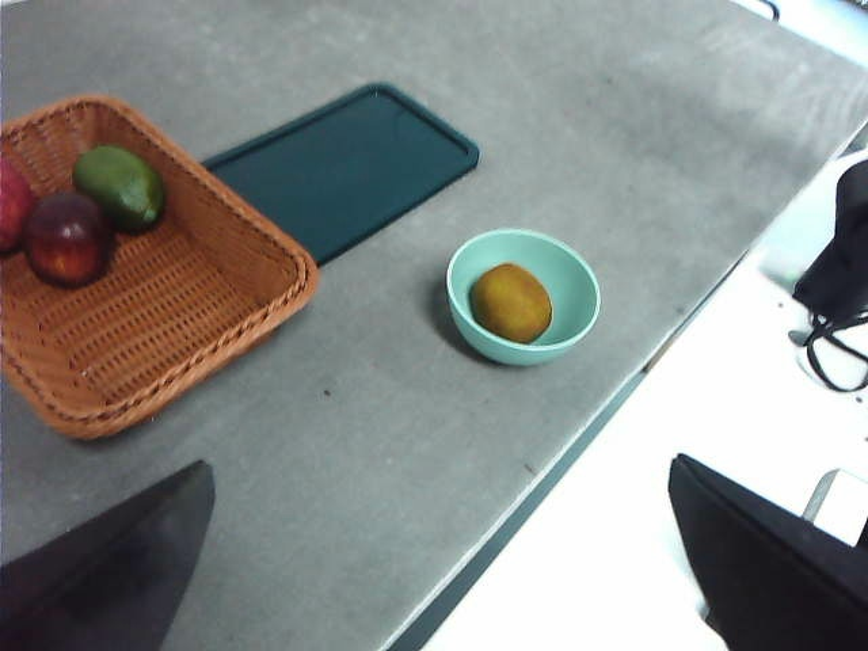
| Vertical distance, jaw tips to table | 0.29m |
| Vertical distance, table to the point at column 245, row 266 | 0.03m |
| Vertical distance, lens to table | 0.41m |
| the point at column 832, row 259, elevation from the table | 0.06m |
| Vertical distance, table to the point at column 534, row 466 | 0.00m |
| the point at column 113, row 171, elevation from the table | 0.06m |
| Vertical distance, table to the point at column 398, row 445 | 0.00m |
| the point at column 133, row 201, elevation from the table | 0.05m |
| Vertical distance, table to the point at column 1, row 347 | 0.07m |
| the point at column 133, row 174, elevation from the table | 0.06m |
